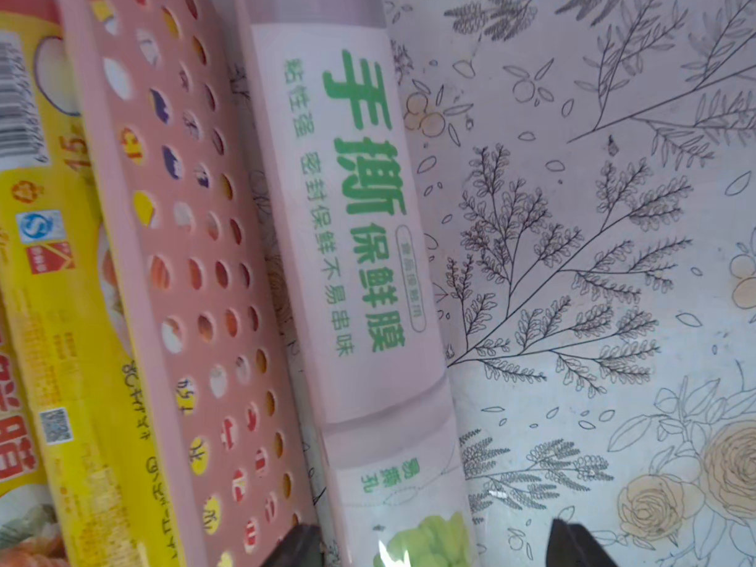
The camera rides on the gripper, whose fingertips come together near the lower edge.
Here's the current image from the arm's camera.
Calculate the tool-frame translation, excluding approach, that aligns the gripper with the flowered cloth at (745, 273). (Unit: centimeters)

12.0 centimeters right and 3.0 centimeters up.

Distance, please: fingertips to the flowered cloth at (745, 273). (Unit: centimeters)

~15.3 centimeters.

